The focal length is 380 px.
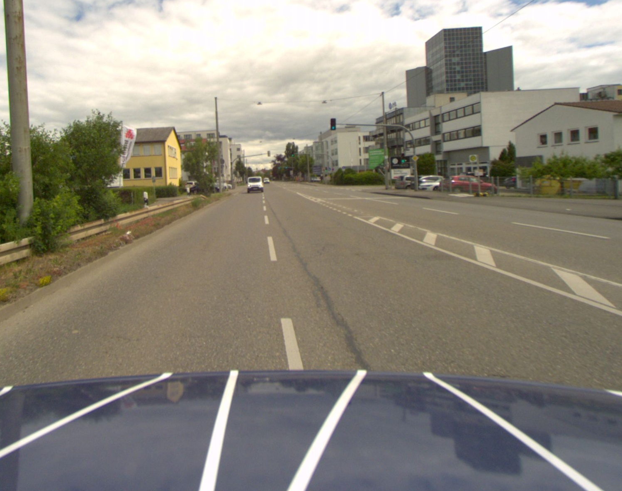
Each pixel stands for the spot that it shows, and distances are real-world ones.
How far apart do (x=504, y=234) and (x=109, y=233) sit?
34.0ft

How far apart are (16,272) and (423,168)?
55912 millimetres

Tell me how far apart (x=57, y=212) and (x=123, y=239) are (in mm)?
2733

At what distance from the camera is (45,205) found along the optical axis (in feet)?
20.3

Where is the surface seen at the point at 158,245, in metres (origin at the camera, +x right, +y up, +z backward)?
(-4.09, -0.03, -9.58)

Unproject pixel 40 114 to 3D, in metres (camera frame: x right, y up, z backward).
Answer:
(-5.31, 2.48, -6.24)

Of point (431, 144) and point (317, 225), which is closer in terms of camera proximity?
point (317, 225)

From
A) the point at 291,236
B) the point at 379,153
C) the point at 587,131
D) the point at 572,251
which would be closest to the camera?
the point at 572,251

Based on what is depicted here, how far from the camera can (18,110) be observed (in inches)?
207

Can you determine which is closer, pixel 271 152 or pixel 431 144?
pixel 271 152

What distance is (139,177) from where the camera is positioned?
202 ft

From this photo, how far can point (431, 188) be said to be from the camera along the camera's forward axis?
110 ft

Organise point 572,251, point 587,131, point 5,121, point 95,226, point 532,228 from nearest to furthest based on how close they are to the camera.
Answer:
point 5,121, point 95,226, point 572,251, point 532,228, point 587,131

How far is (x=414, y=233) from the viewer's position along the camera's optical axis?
1124cm

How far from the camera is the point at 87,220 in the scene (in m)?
8.24

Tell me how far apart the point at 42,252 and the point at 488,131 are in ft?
214

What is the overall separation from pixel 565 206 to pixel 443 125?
57.6m

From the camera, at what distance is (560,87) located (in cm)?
6188

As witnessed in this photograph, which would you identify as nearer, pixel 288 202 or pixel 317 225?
pixel 317 225

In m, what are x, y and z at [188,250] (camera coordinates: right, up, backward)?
(-3.02, -0.13, -8.89)

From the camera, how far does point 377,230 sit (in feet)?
39.1

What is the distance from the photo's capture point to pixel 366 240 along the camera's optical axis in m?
10.3

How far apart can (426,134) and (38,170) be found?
78415 mm
